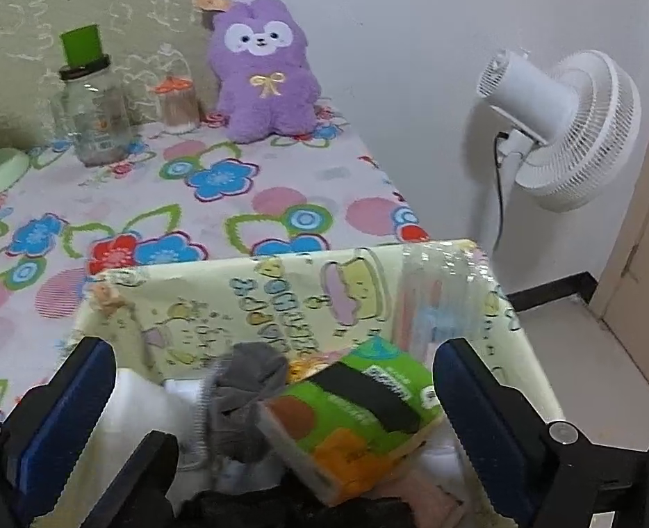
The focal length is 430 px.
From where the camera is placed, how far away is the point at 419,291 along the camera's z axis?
0.20 meters

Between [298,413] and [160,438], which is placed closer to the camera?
[160,438]

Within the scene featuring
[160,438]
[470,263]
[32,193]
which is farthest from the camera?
[32,193]

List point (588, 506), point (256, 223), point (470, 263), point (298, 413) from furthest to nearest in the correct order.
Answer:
point (256, 223) → point (470, 263) → point (298, 413) → point (588, 506)

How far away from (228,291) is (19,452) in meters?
0.15

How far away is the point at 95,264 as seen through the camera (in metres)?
0.35

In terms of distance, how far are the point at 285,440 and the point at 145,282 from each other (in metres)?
0.10

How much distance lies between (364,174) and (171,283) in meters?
0.31

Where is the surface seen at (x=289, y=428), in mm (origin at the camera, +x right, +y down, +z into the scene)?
(-13, 66, 163)

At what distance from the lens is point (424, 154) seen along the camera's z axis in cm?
78.8

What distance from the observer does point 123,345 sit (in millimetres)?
199

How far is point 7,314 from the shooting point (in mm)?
300

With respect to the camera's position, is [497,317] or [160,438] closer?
[160,438]

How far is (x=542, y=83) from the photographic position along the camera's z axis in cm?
55.5

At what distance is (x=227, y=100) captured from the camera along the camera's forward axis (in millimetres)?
519

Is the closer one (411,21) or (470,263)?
(470,263)

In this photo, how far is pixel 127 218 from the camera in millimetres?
409

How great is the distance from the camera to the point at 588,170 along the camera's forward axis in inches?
20.85

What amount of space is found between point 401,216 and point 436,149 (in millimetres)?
448

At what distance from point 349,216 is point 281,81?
0.753 ft

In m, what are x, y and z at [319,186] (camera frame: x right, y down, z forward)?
(-0.005, -0.082, 0.446)

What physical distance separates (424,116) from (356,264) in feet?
2.02

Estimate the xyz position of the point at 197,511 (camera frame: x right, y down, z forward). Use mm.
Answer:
(-47, 99, 144)
